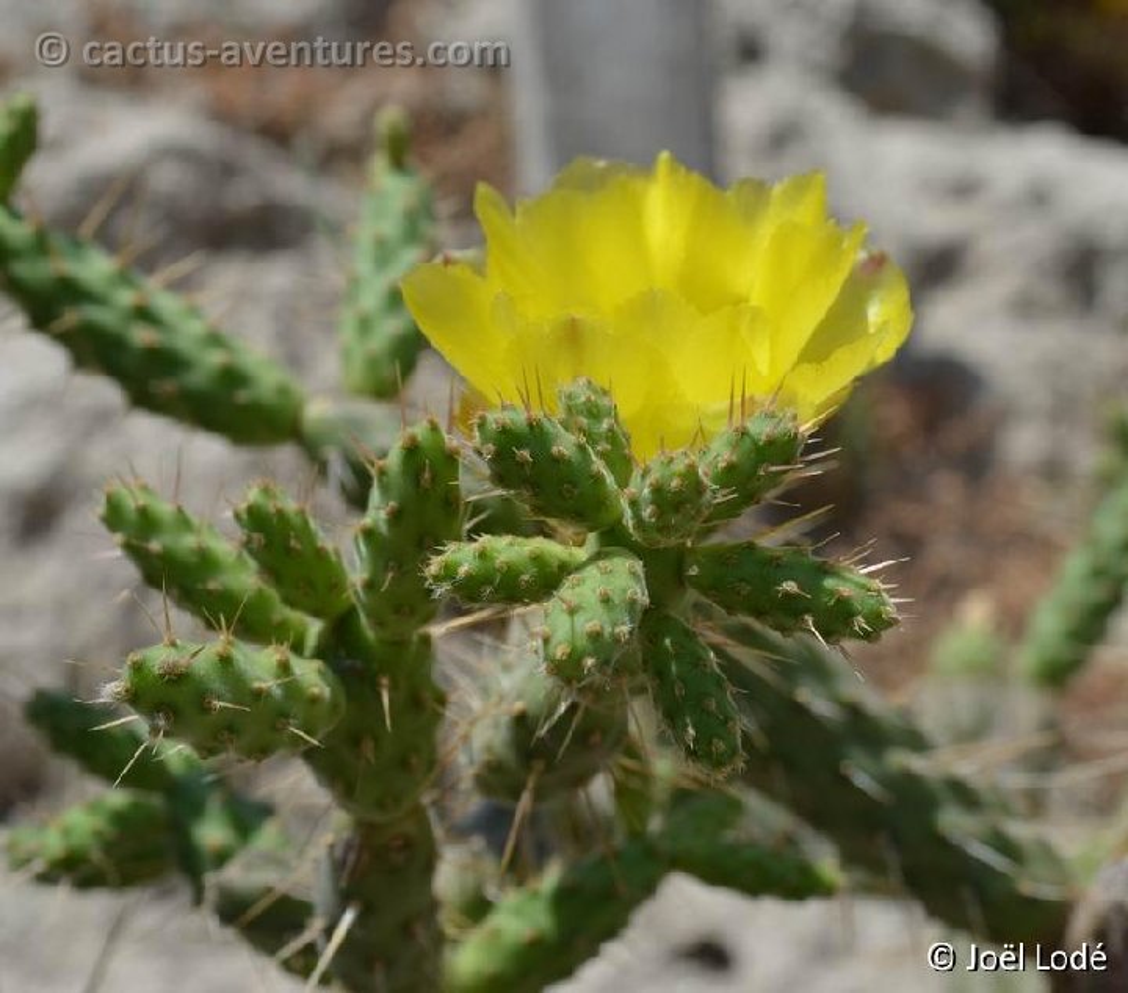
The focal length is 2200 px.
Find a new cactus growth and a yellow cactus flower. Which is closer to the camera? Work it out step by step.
New cactus growth: at (384, 265), depth ≈ 26.5 cm
Yellow cactus flower: at (666, 299), depth ≈ 18.7 cm
Comparison: 18.7 < 26.5
Closer to the camera: yellow cactus flower
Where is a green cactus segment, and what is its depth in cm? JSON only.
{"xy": [885, 791], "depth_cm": 25.7}
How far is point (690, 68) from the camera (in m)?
0.37
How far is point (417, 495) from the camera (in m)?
0.19
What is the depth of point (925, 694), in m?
0.36
